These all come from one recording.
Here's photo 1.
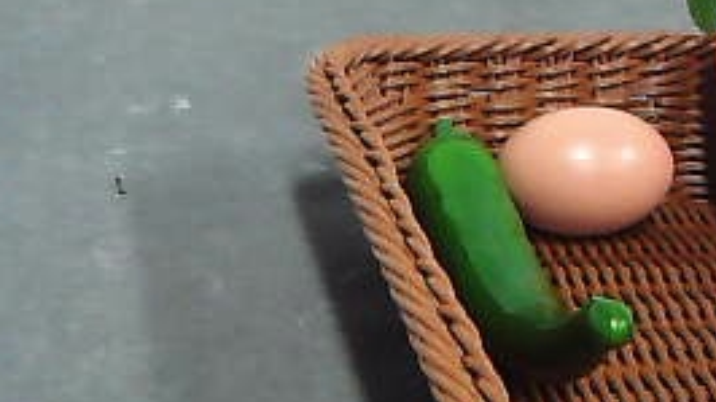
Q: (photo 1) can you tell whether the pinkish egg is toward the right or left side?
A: right
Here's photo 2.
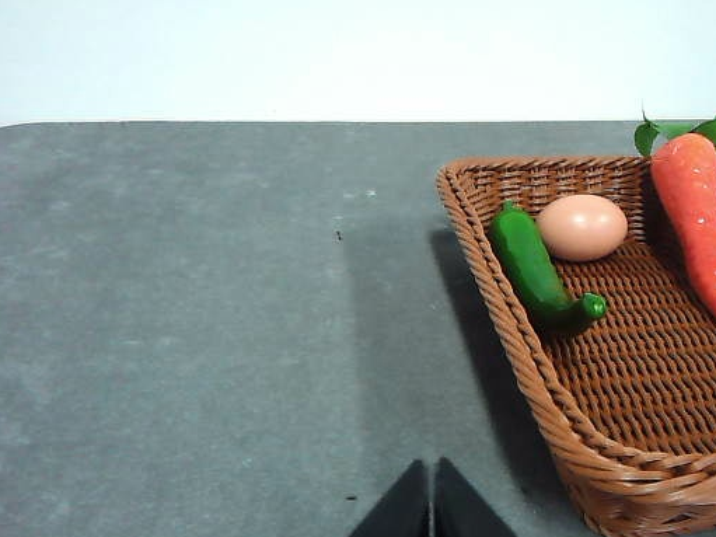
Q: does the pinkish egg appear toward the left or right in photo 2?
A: right
